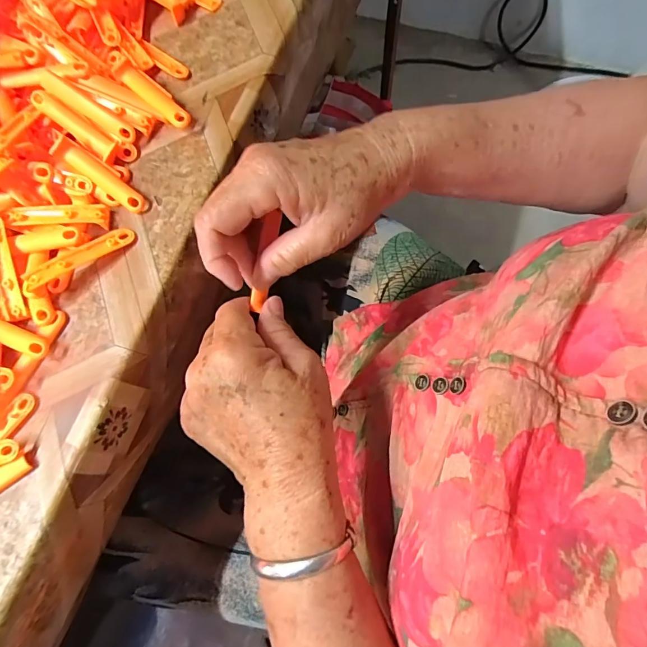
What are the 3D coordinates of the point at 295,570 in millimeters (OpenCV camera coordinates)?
(-14, 122, 200)

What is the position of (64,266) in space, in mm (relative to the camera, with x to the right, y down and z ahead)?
(-179, -40, 281)

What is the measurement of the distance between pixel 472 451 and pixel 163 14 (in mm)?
426

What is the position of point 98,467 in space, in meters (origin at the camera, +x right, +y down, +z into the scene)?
(-0.155, 0.099, 0.279)

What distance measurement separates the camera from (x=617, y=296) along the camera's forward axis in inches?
7.43

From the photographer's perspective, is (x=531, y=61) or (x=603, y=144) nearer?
(x=603, y=144)

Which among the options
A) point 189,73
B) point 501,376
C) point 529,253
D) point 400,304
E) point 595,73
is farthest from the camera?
point 595,73

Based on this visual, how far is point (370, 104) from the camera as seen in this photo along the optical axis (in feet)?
3.331

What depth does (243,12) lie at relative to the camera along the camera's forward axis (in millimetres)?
358

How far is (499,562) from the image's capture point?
16.0 cm

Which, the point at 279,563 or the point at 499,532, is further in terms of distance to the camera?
the point at 279,563

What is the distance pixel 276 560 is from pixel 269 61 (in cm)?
36.7

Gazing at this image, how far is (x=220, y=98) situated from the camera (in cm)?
33.3

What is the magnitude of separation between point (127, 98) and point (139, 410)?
0.808 ft

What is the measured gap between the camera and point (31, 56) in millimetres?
316

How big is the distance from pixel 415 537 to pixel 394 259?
0.321 m

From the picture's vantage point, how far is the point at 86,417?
0.268 metres

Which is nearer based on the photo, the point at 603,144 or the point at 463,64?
the point at 603,144

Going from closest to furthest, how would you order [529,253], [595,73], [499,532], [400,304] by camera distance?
[499,532], [529,253], [400,304], [595,73]

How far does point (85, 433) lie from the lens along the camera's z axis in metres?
0.265

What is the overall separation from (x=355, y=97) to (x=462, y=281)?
0.777m

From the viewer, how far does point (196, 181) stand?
31.1 centimetres

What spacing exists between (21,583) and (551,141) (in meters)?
0.427
